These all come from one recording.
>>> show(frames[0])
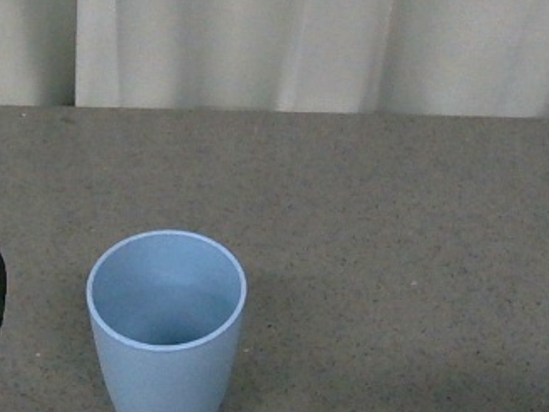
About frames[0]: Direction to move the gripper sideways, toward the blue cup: left.
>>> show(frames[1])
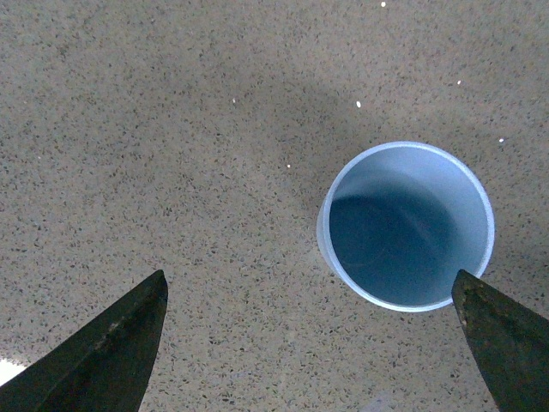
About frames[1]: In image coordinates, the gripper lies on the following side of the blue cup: left.
